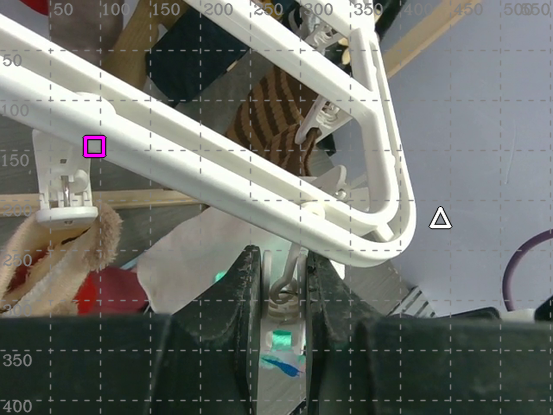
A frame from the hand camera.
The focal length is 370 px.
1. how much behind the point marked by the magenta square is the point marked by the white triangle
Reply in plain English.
Looks like 72.9 cm.
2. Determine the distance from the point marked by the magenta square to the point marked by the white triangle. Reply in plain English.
They're about 83.8 cm apart.
